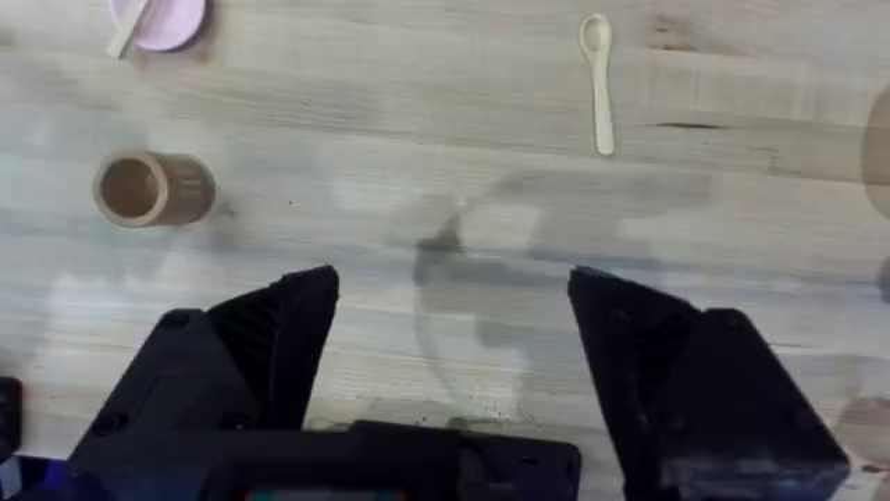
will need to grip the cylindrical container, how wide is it Approximately 5.4 cm.
